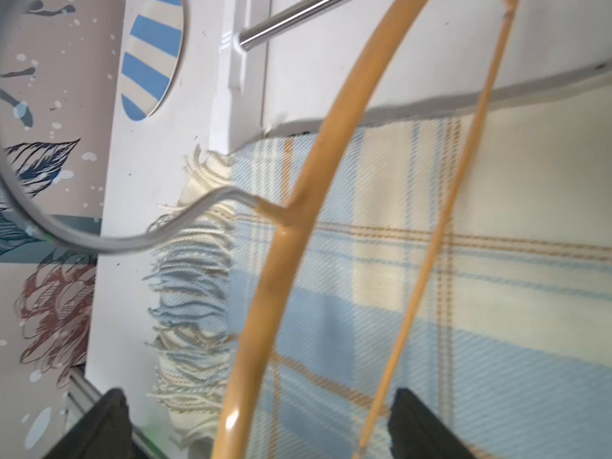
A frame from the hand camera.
Measured from the fingertips, the cloth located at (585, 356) is 6.3 in away.
